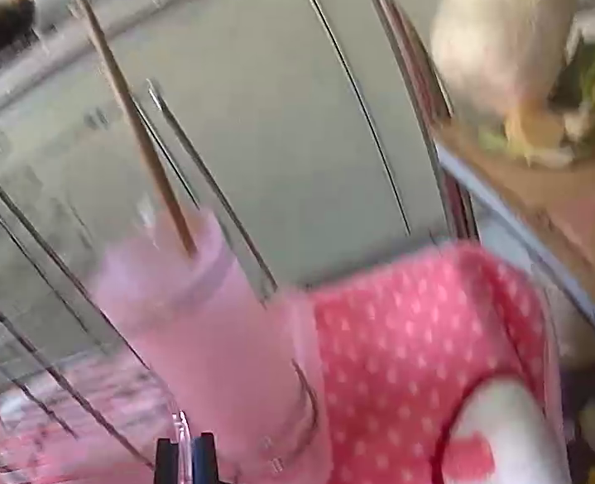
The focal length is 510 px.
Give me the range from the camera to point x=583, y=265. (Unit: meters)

about 0.30 m

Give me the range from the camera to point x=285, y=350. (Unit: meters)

about 0.24 m

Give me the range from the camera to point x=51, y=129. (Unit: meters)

about 0.91 m

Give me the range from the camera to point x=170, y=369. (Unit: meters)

about 0.20 m

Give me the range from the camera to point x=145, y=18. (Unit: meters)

about 0.84 m

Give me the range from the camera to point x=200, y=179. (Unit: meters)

about 1.03 m

